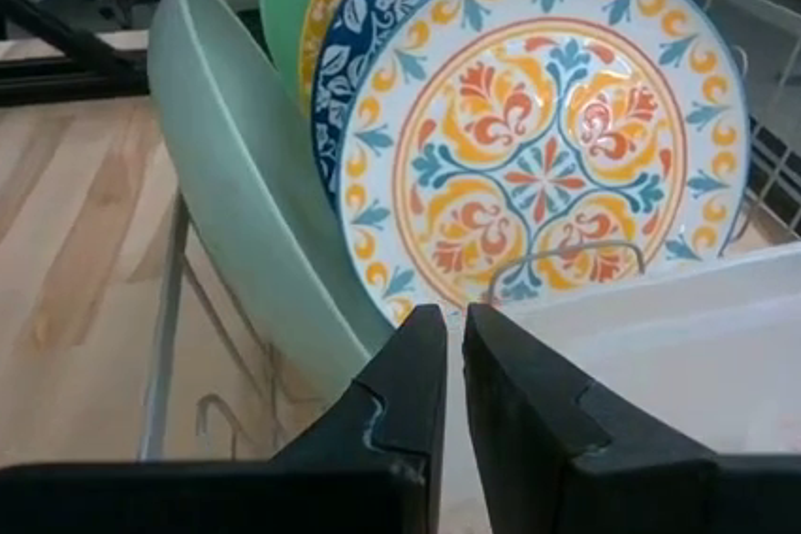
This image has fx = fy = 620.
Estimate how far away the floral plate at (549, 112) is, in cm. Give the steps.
Real size: about 19.0 cm
Opposite edges: (340, 159), (741, 87)
Size in pixels = sqrt((741 - 340)^2 + (159 - 87)^2) = 407 px
Distance from the camera = focal length * real size / size in pixels = 620 * 19.0 / 407 = 28.9 cm
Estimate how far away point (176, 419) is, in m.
0.307
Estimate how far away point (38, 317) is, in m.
0.366
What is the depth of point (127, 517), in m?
0.035
